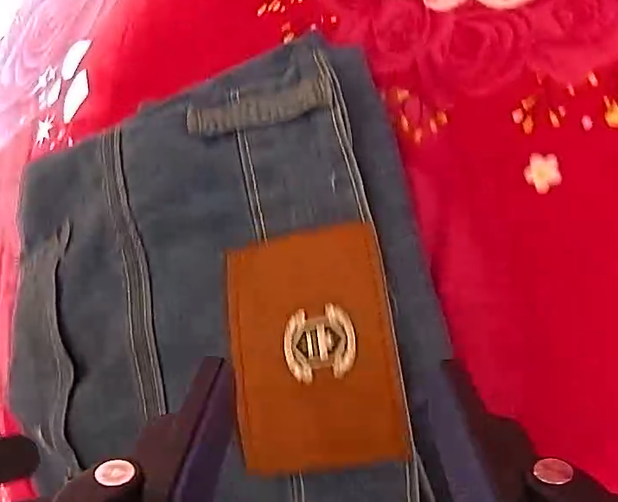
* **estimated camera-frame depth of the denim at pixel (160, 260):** 20 cm
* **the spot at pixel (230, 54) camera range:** 27 cm
